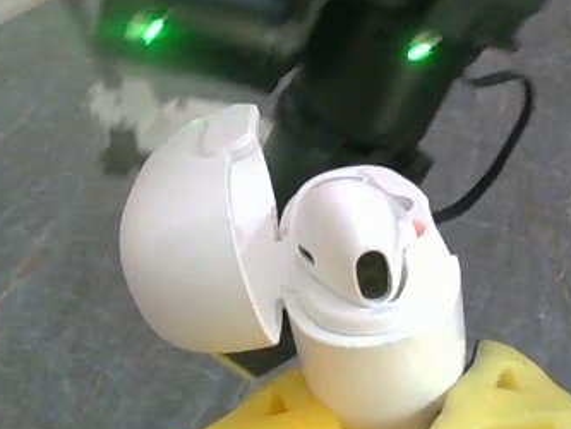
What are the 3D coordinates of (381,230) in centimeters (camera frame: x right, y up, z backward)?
(1.0, -0.2, -7.2)

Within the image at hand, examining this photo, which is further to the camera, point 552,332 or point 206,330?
point 552,332

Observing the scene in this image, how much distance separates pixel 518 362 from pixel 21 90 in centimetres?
60.4

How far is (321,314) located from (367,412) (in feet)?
0.042

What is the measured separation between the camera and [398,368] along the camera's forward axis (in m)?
0.073

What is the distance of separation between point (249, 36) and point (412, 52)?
0.171ft

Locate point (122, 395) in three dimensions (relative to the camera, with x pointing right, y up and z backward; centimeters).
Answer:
(-9.6, -10.8, -43.6)

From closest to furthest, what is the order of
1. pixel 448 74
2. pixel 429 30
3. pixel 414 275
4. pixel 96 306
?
pixel 414 275 → pixel 429 30 → pixel 448 74 → pixel 96 306

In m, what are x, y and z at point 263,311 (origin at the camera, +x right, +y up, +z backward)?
(-0.002, -0.010, -0.073)

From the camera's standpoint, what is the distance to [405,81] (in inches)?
8.64

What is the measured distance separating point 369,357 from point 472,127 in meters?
0.540

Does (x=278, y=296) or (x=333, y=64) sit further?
(x=333, y=64)

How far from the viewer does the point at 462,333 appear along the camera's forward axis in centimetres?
7.9

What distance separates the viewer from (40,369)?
0.449 metres

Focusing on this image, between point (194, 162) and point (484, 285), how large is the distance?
1.420 feet

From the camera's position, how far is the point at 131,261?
73mm

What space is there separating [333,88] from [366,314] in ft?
0.551

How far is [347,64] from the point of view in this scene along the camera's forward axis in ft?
0.730

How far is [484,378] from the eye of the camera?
7.8 centimetres

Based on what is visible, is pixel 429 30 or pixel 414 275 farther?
pixel 429 30

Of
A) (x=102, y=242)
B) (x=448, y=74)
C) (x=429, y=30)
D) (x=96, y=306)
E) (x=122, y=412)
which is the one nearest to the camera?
(x=429, y=30)

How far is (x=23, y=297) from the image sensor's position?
481mm

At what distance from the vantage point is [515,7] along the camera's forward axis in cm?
18.3
